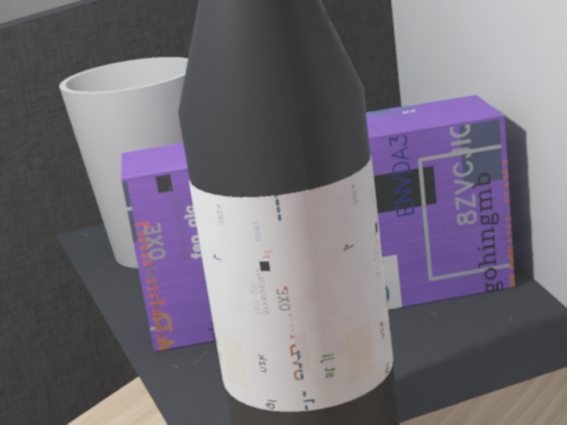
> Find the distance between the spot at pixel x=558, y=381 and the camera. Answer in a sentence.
Measured from the camera, the spot at pixel x=558, y=381 is 426 millimeters away.
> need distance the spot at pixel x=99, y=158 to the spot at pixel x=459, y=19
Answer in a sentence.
The spot at pixel x=99, y=158 and the spot at pixel x=459, y=19 sit about 199 millimeters from each other.
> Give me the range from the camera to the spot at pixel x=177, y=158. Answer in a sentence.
The distance from the camera to the spot at pixel x=177, y=158 is 480 millimeters.
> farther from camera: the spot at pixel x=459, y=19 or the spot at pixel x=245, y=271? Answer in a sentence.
Checking the spot at pixel x=459, y=19 against the spot at pixel x=245, y=271, the farther from the camera turns out to be the spot at pixel x=459, y=19.
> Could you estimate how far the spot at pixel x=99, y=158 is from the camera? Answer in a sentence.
The spot at pixel x=99, y=158 is at a depth of 568 millimeters.
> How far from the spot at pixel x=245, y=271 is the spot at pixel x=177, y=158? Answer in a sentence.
The vector from the spot at pixel x=177, y=158 to the spot at pixel x=245, y=271 has a length of 151 millimeters.
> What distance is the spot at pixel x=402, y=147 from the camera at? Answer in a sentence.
From the look of it, the spot at pixel x=402, y=147 is 478 millimeters from the camera.
